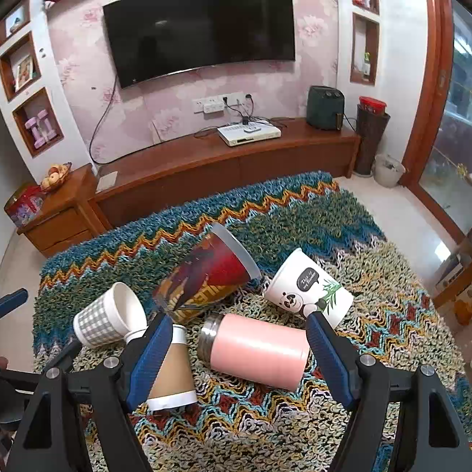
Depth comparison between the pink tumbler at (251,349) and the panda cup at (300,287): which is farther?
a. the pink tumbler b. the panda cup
b
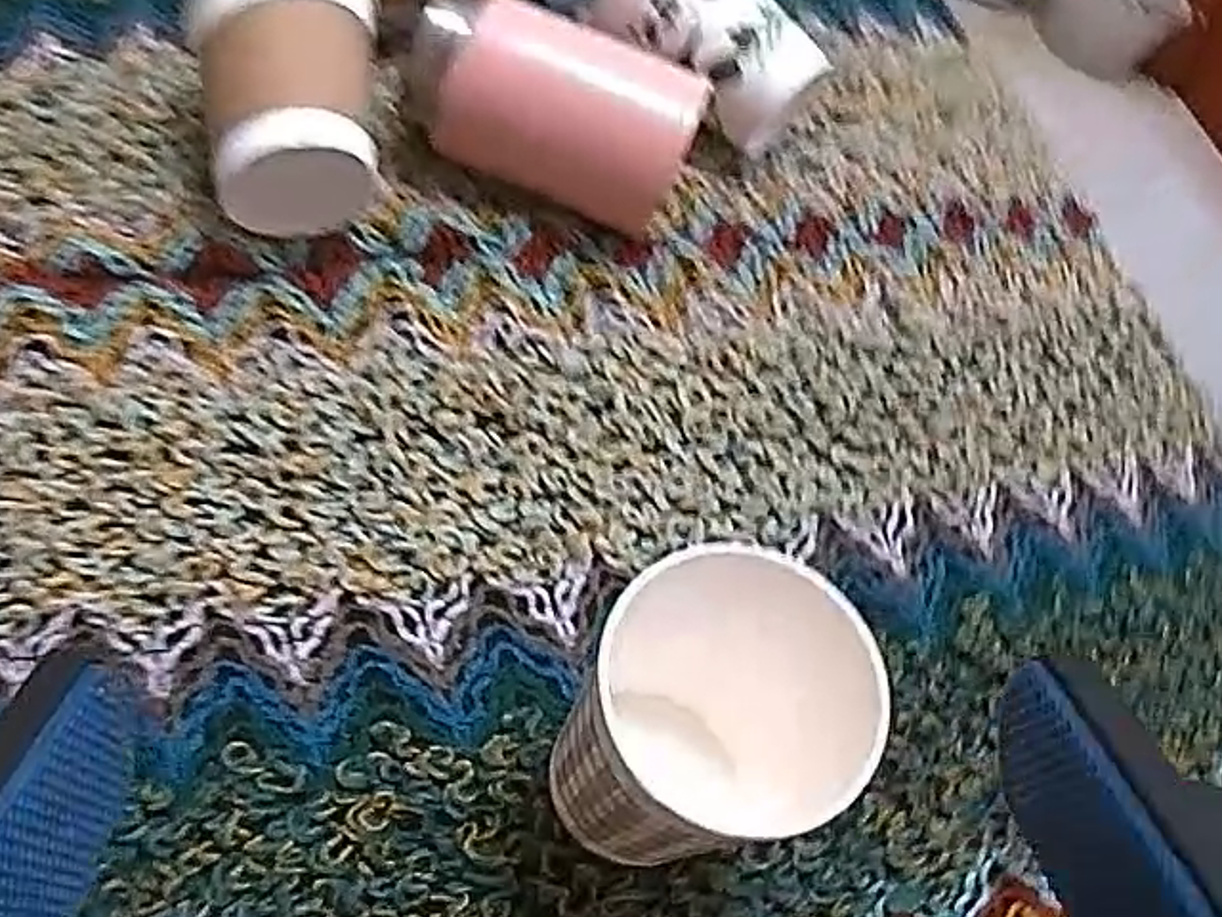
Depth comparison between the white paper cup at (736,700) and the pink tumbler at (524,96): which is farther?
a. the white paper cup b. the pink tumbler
b
